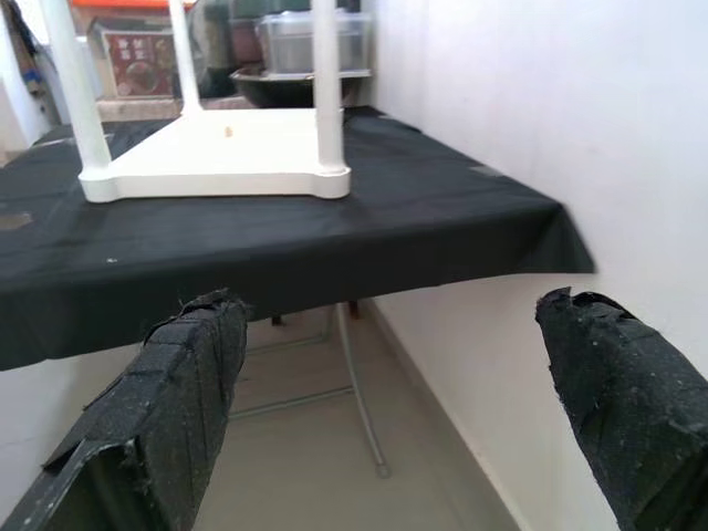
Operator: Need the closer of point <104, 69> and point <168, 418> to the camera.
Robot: point <168, 418>
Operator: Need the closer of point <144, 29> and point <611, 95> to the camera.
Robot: point <611, 95>
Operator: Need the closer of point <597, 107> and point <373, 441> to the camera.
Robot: point <597, 107>
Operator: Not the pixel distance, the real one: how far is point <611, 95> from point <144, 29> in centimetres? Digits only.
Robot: 132.9
